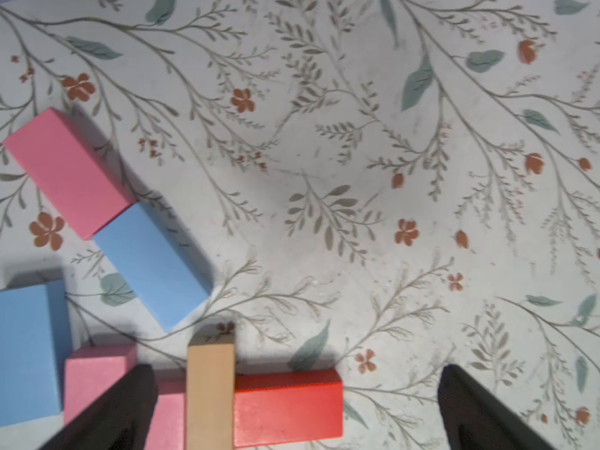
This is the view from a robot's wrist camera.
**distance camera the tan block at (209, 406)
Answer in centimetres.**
15.9cm

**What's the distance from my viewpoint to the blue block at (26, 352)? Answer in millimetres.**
148mm

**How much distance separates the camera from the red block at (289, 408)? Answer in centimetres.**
16.6cm

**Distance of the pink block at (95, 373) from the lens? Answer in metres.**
0.152m

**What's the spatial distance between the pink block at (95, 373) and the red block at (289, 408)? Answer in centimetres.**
10.0cm

